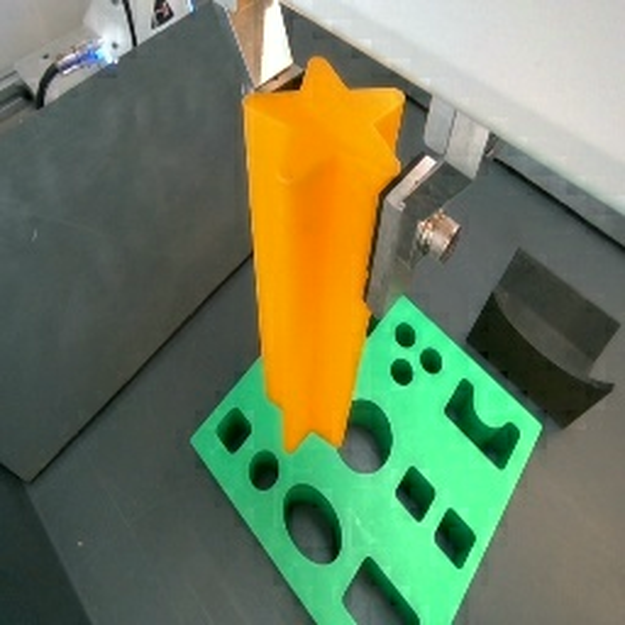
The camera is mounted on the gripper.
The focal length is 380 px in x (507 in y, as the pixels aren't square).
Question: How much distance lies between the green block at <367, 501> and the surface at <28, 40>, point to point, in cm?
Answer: 81.6 centimeters

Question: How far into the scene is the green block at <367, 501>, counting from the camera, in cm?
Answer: 31.7 centimeters

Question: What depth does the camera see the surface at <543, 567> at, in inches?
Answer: 13.4 inches

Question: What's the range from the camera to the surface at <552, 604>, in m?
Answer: 0.330 meters

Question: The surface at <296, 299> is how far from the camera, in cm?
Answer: 14.1 centimeters

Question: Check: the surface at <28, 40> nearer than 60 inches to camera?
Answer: yep

